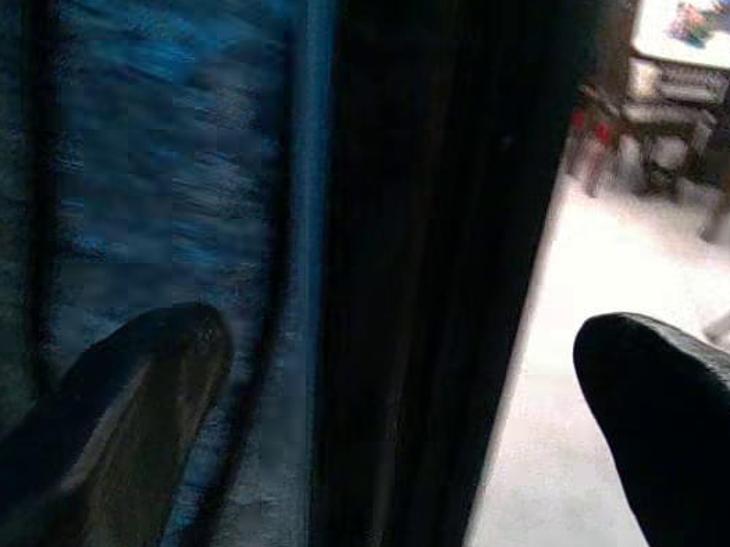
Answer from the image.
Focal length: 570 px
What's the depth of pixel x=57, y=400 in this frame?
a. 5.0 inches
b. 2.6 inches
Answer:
b
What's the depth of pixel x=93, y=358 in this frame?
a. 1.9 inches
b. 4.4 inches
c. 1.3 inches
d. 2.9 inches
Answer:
d
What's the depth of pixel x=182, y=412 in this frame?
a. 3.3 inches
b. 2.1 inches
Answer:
a
